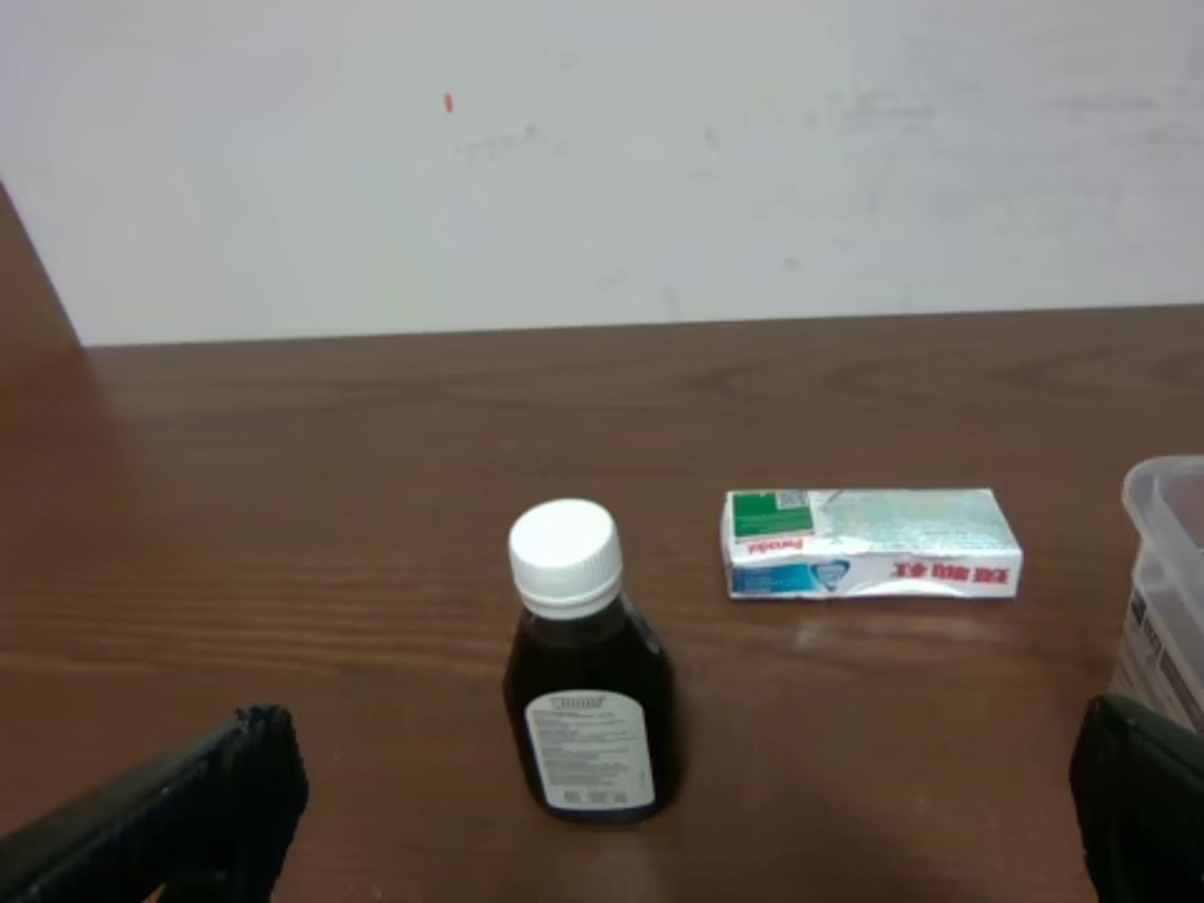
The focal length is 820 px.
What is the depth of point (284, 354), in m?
0.617
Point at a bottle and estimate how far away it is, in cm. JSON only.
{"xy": [588, 673], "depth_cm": 23.2}
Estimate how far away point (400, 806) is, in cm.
28.0
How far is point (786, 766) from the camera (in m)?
0.282
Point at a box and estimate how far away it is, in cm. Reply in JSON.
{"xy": [821, 543], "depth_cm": 33.5}
